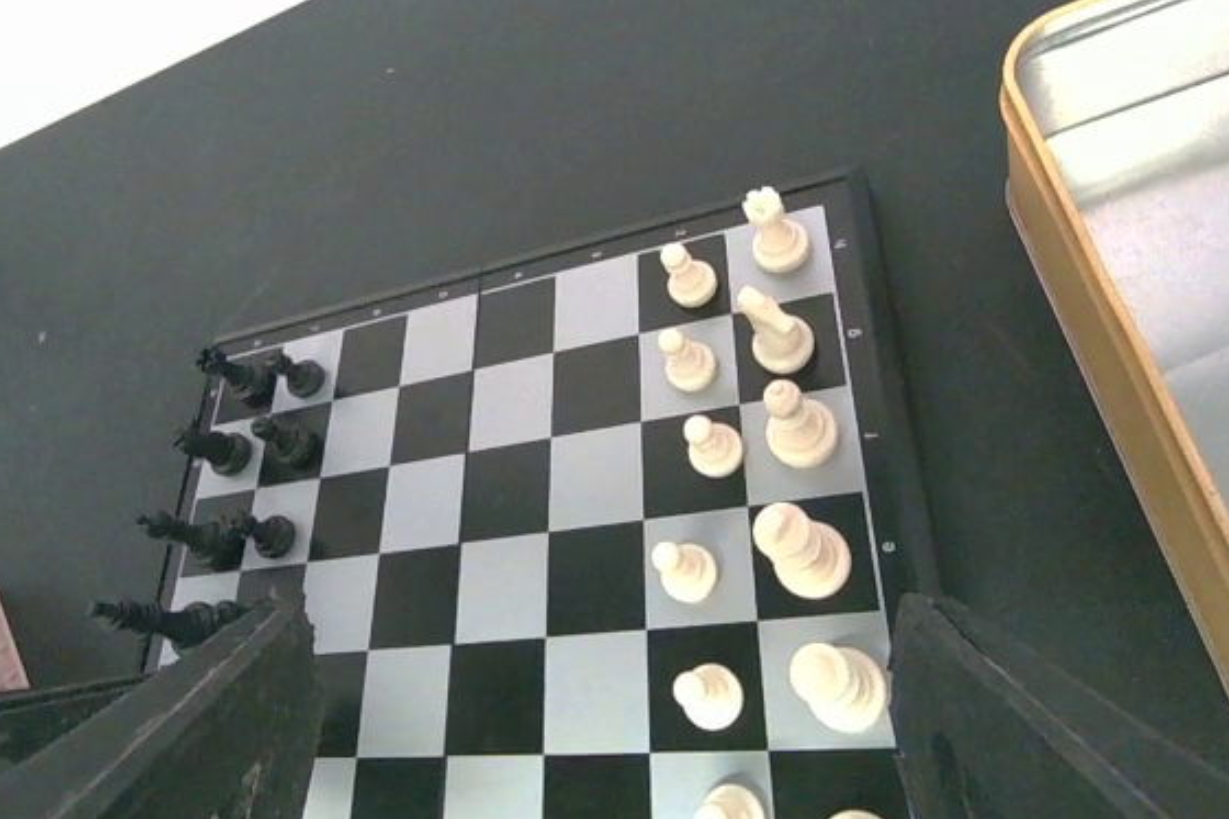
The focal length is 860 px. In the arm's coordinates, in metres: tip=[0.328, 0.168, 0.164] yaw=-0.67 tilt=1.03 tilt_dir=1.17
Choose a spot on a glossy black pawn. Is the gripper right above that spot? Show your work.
Glossy black pawn: at (220, 545)
Where the gripper would land: (837, 749)
Error right in the picture ≈ -0.213 m
Error up in the picture ≈ 0.075 m
Picture right, in the arm's axes = (cos(yaw), sin(yaw)) = (cos(-0.67), sin(-0.67)) = (0.784, -0.621)
Picture up, in the arm's axes = (-sin(yaw), cos(yaw)) = (0.621, 0.784)
Move = error right * picture right + error up * picture up = -0.213 * (0.784, -0.621) + 0.075 * (0.621, 0.784) = (-0.120, 0.191) m
Target = tip + move = (0.328, 0.168) + (-0.120, 0.191) = (0.208, 0.359) m
Distance to move = sqrt((-0.120)^2 + 0.191^2) = 0.226 m
Lined up (within 0.02 m)? 0.226 >= 0.02, so no
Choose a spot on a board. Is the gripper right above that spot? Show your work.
Board: at (492, 490)
Where the gripper would land: (837, 749)
Error right in the picture ≈ -0.100 m
Error up in the picture ≈ 0.081 m
Picture right, in the arm's axes = (cos(yaw), sin(yaw)) = (cos(-0.67), sin(-0.67)) = (0.784, -0.621)
Picture up, in the arm's axes = (-sin(yaw), cos(yaw)) = (0.621, 0.784)
Move = error right * picture right + error up * picture up = -0.100 * (0.784, -0.621) + 0.081 * (0.621, 0.784) = (-0.028, 0.126) m
Target = tip + move = (0.328, 0.168) + (-0.028, 0.126) = (0.300, 0.294) m
Distance to move = sqrt((-0.028)^2 + 0.126^2) = 0.129 m
Lined up (within 0.02 m)? 0.129 >= 0.02, so no
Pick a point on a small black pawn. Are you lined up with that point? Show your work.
Small black pawn: at (292, 446)
Where the gripper would land: (837, 749)
Error right in the picture ≈ -0.183 m
Error up in the picture ≈ 0.109 m
Picture right, in the arm's axes = (cos(yaw), sin(yaw)) = (cos(-0.67), sin(-0.67)) = (0.784, -0.621)
Picture up, in the arm's axes = (-sin(yaw), cos(yaw)) = (0.621, 0.784)
Move = error right * picture right + error up * picture up = -0.183 * (0.784, -0.621) + 0.109 * (0.621, 0.784) = (-0.076, 0.199) m
Target = tip + move = (0.328, 0.168) + (-0.076, 0.199) = (0.252, 0.367) m
Distance to move = sqrt((-0.076)^2 + 0.199^2) = 0.213 m
Lined up (within 0.02 m)? 0.213 >= 0.02, so no
